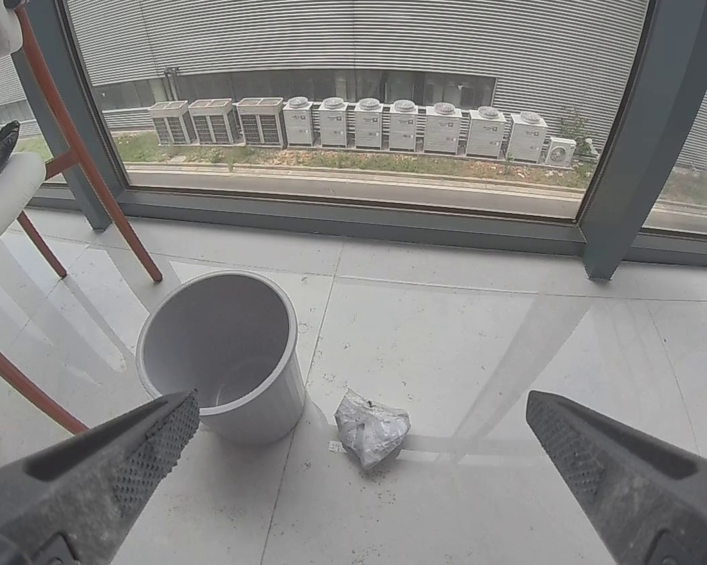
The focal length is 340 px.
I'd like to know the distance between point x=428, y=381 and point x=489, y=459. [m] Use a full sentence.
The real-world distance between point x=428, y=381 and point x=489, y=459 is approximately 0.179 metres.
What's the depth of point x=399, y=236 in this frame? [m] Use a full sentence.
Judging by eye, point x=399, y=236 is 0.865 metres from the camera.
Depth to point x=224, y=51, please. [m] Use a full sentence.
The image puts point x=224, y=51 at a depth of 0.619 metres.
what depth is point x=489, y=459 at
[m] Use a full sentence.
Point x=489, y=459 has a depth from the camera of 0.545 metres.
From this vantage point, how far off is point x=123, y=43? [m] Use a full sentence.
From where the picture was taken, point x=123, y=43 is about 0.623 metres away.
Work out how far point x=428, y=381 is from the camera's viewpoint. [m] Use a full sentence.
The distance from the camera to point x=428, y=381 is 0.648 metres.
Estimate the distance between the camera and point x=294, y=42. [m] Use a full sentence.
The image puts point x=294, y=42 at a depth of 0.586 metres.
Please report the distance between the lens and point x=405, y=445. [m] Use a full sentence.
Relative to the camera, point x=405, y=445 sits at a depth of 0.574 metres.
